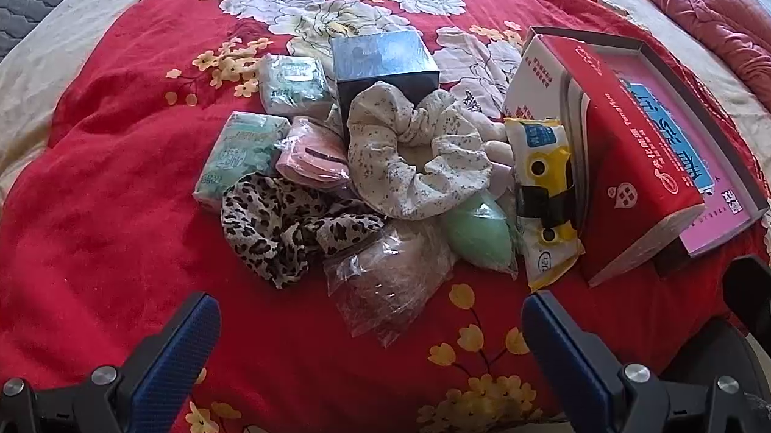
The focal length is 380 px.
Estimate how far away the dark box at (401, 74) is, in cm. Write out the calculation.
Physical size: about 7.3 cm
Endpoints: (336, 83), (438, 70)
Apparent size = sqrt((438 - 336)^2 + (83 - 70)^2) = 103 px
Depth = focal length * physical size / apparent size = 380 * 7.3 / 103 = 26.9 cm
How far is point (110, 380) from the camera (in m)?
0.060
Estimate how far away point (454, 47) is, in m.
0.376
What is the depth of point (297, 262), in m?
0.203
